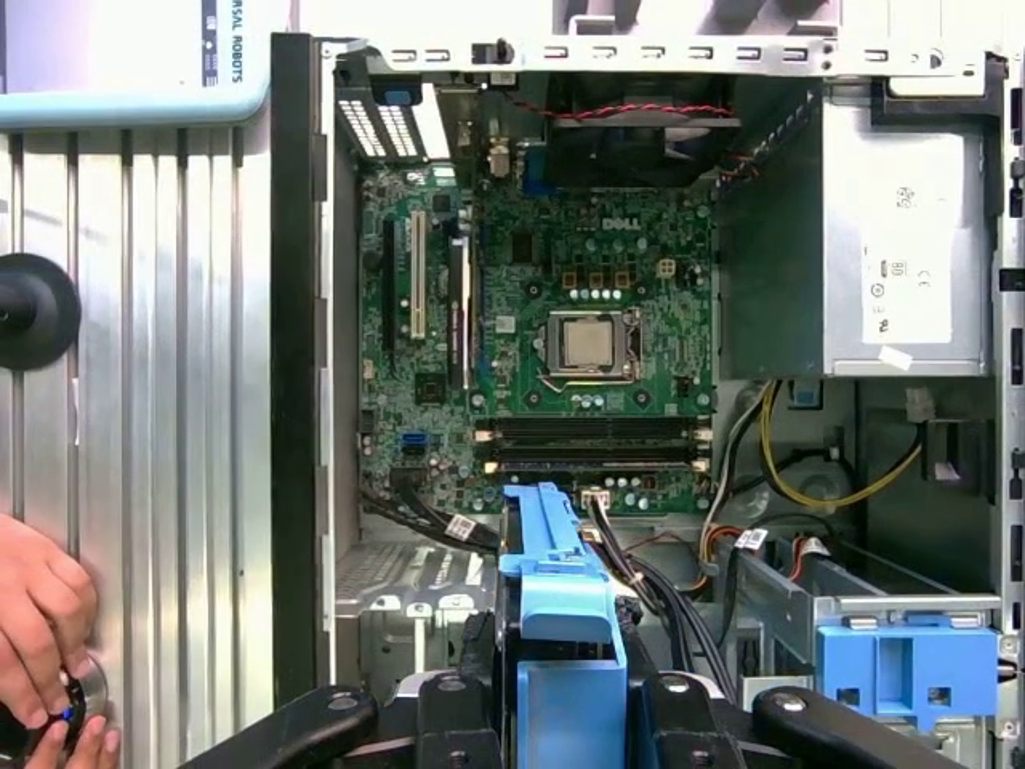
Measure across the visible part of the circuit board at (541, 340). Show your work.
True span ≈ 24.2 cm
Opposite edges: (363, 338), (712, 342)
Apparent span = √((712 − 363)² + (342 − 338)²) = 349 px
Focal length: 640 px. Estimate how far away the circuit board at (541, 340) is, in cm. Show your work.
Distance from the camera = focal length × true span / apparent span = 640 × 24.2 / 349 = 44.4 cm
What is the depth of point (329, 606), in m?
0.289
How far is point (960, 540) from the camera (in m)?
0.327
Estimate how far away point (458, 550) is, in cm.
41.3
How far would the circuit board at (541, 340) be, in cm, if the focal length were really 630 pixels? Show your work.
Distance from the camera = focal length × true span / apparent span = 630 × 24.2 / 349 = 43.7 cm
